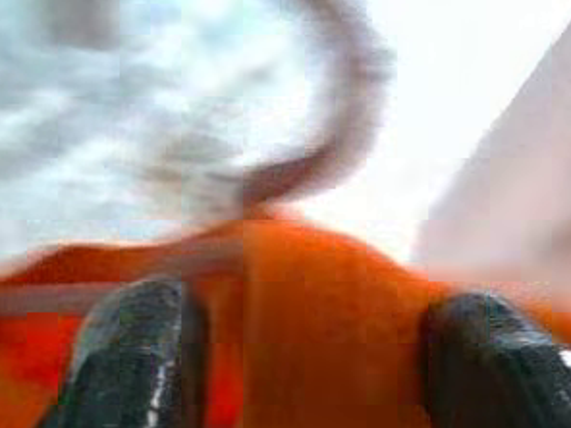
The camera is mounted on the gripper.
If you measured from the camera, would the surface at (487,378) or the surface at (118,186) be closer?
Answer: the surface at (487,378)
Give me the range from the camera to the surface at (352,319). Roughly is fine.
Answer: 9 cm
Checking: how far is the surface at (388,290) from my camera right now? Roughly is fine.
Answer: 10 cm
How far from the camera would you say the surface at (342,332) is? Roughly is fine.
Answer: 9 cm
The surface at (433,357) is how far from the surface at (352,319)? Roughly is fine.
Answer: 1 cm
